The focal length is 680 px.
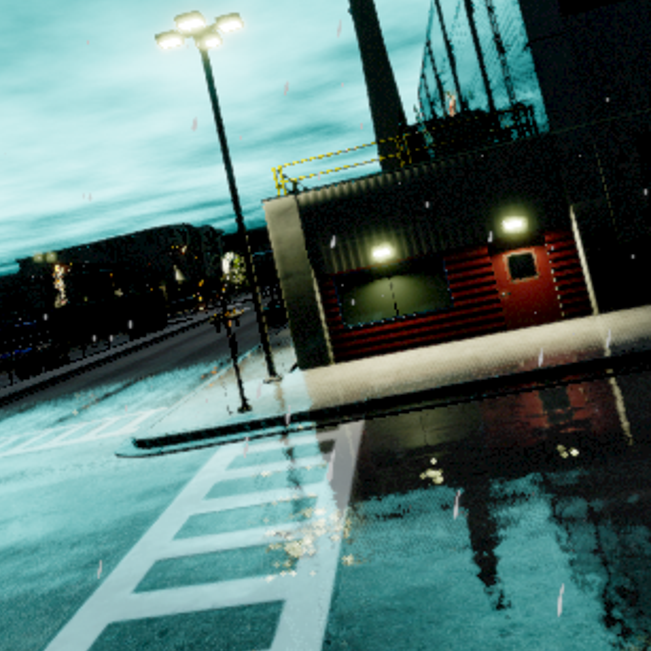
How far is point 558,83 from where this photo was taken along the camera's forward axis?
1777 cm

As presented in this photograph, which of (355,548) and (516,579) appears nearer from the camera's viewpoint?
(516,579)

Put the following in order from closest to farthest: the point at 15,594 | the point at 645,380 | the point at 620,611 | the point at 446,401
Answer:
1. the point at 620,611
2. the point at 15,594
3. the point at 645,380
4. the point at 446,401

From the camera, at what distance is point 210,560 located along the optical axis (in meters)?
8.40

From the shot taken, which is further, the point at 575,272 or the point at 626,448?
the point at 575,272

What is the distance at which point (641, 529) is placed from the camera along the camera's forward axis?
7167 mm

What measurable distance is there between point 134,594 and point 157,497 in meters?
3.47

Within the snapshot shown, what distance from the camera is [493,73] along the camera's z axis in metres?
24.4

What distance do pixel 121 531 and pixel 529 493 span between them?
5.56 meters

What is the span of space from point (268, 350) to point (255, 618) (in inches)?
470

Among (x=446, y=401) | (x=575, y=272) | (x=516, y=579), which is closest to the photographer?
(x=516, y=579)

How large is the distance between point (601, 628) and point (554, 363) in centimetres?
842

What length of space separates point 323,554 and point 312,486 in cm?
234

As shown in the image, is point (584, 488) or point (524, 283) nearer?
point (584, 488)

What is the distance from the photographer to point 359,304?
762 inches

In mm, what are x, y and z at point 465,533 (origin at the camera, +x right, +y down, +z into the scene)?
(1446, 2131, 7822)

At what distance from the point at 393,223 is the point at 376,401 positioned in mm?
6627

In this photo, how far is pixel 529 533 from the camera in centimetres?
753

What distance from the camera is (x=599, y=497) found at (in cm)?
806

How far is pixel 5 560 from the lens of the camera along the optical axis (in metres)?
9.78

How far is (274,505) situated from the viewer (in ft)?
32.3

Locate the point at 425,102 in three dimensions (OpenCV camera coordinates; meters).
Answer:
(8.03, -18.32, 53.94)

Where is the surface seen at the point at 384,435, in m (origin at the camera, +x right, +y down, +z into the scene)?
(0.96, 1.79, 12.20)
